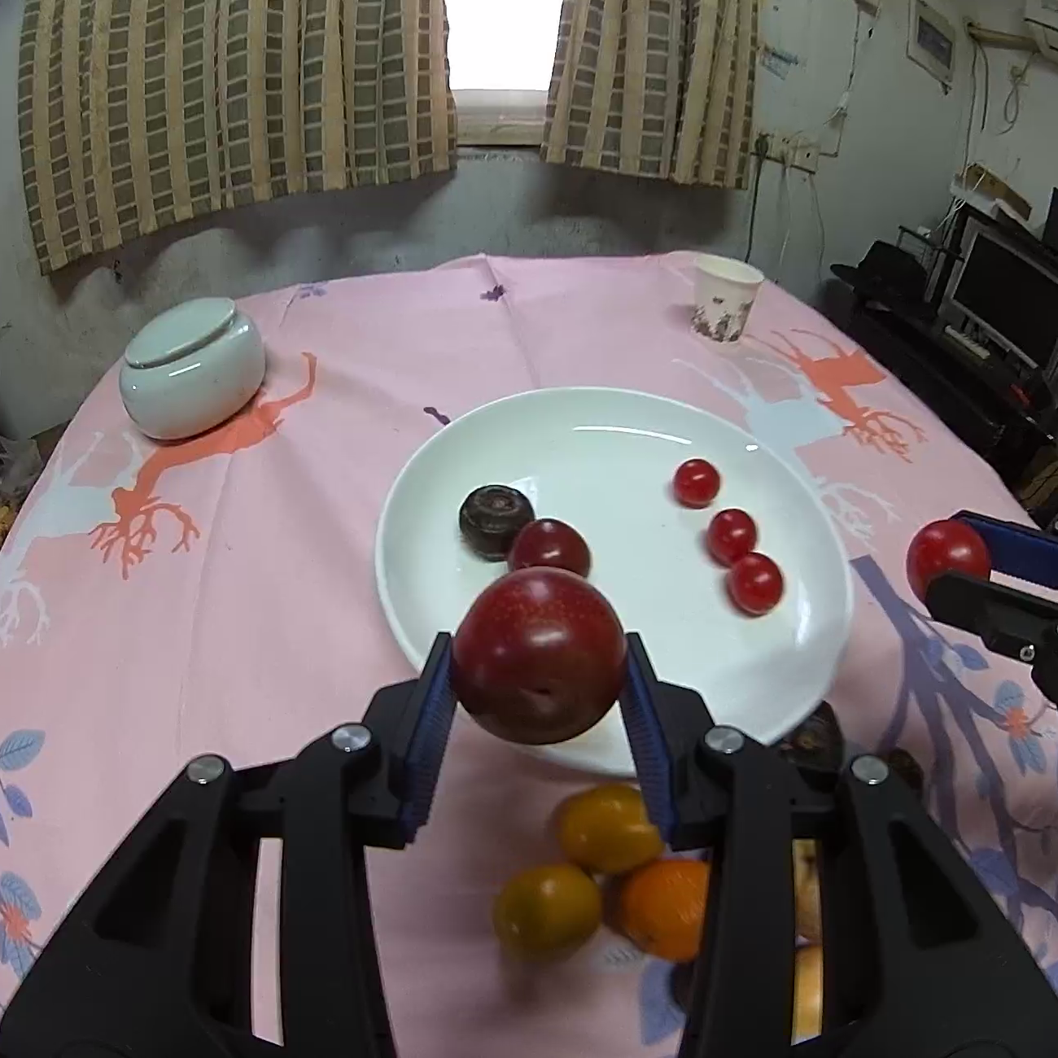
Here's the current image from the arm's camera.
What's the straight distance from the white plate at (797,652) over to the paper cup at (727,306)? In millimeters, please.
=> 348 millimeters
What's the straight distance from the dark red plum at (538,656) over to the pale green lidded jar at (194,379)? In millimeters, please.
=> 364 millimeters
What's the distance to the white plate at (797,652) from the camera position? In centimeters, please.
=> 22.7 centimeters
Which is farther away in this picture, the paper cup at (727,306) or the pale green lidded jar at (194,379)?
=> the paper cup
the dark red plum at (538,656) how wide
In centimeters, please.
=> 3.6 centimeters
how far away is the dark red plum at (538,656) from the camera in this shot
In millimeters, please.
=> 95 millimeters
